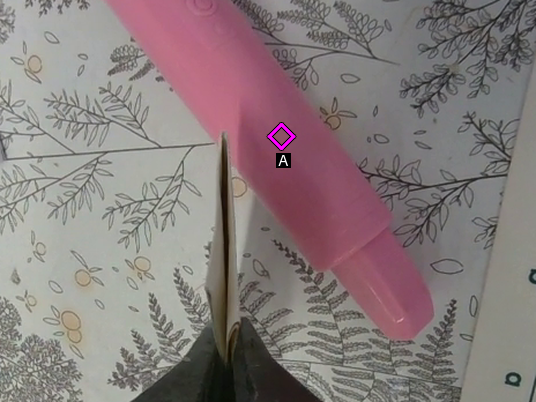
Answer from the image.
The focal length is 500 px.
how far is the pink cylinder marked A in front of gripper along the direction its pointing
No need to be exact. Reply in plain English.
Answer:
The forward offset of the pink cylinder marked A from the gripper's fingertips along the gripper's pointing direction is 51 millimetres.
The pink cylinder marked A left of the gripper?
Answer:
no
